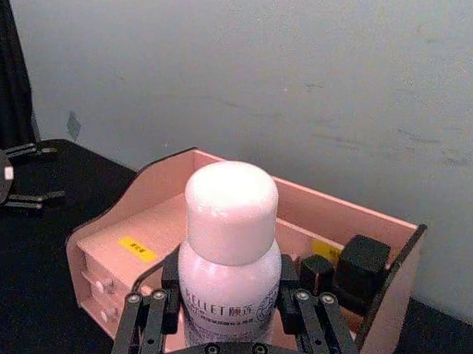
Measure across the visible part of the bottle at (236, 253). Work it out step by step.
Physical size ≈ 3.8 cm
Opposite edges: (179, 253), (280, 253)
Apparent size = 280 - 179 = 101 px
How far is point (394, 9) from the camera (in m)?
0.348
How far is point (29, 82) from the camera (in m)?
0.977
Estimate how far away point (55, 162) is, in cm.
78.3
